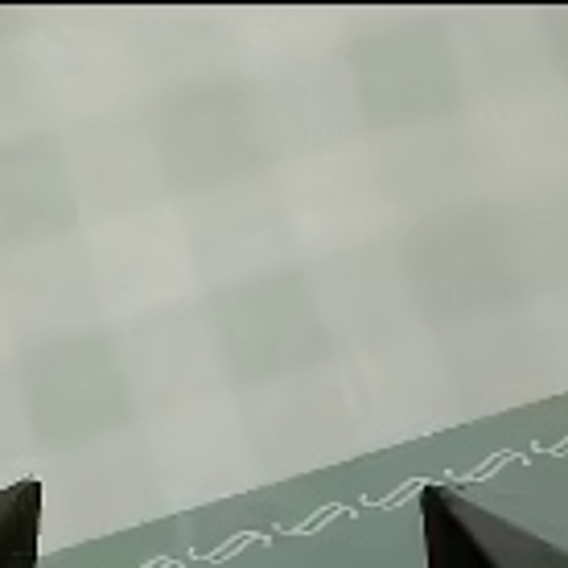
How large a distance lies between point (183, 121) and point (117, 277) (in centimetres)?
6.4

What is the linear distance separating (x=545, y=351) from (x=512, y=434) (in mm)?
34

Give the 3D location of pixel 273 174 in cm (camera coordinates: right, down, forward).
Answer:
(-0.4, -4.1, 38.0)

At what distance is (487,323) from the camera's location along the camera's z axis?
0.380m

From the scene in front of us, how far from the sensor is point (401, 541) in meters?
0.370

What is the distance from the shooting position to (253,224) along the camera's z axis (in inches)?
14.88

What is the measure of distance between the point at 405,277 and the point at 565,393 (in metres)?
0.076

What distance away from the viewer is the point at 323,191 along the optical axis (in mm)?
381

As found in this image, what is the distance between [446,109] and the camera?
15.21 inches

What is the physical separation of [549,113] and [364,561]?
185mm

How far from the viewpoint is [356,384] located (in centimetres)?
37.5

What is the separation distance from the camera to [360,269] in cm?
37.9

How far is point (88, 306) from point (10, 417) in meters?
0.051

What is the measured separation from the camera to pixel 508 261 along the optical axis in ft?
1.255

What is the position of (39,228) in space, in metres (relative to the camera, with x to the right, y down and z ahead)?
(-0.092, -0.021, 0.373)

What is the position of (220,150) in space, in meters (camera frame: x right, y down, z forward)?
(-0.024, -0.051, 0.380)

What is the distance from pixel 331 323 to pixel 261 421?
0.151ft

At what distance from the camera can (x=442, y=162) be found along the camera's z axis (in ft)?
1.261
